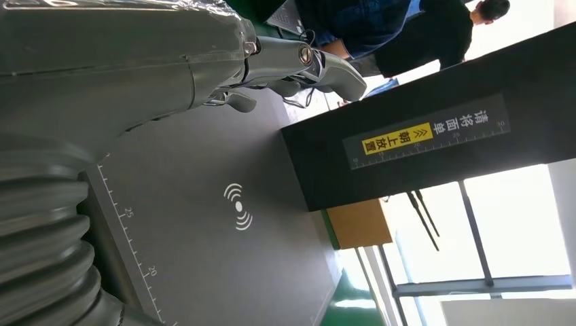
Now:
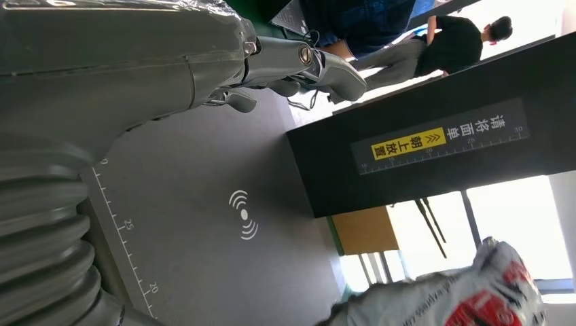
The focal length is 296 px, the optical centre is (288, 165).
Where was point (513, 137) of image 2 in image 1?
[495, 131]
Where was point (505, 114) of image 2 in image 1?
[487, 109]
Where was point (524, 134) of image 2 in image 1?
[506, 129]
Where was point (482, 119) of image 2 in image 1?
[466, 114]
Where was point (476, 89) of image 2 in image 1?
[460, 86]
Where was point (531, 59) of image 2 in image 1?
[511, 56]
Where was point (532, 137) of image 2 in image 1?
[513, 131]
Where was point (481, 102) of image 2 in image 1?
[465, 98]
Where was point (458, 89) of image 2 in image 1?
[444, 86]
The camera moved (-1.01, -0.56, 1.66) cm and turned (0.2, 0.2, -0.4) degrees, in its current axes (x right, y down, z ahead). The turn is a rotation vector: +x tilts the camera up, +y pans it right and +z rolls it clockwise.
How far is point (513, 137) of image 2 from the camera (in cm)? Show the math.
Match in image 1: (495, 131)
Lens distortion: small
Without the rotation = (495, 131) rotated by (-0.2, -0.2, 0.4) degrees = (494, 134)
Disparity in x = 494 - 513 = -19 px
Pixels from centre = 494 - 288 = 206 px
Depth = (focal length * move right - pixels from centre * move ahead) / disparity = (296 * (-1.01) - 206 * 1.66) / (-19) = (-298.96 - 341.96) / (-19) = -640.92 / (-19) = 33.7 cm
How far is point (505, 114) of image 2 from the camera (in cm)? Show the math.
Match in image 1: (487, 109)
Lens distortion: small
Without the rotation = (487, 109) rotated by (-0.2, -0.2, 0.4) degrees = (486, 112)
Disparity in x = 486 - 505 = -19 px
Pixels from centre = 486 - 288 = 198 px
Depth = (focal length * move right - pixels from centre * move ahead) / disparity = (296 * (-1.01) - 198 * 1.66) / (-19) = (-298.96 - 328.68) / (-19) = -627.64 / (-19) = 33.0 cm
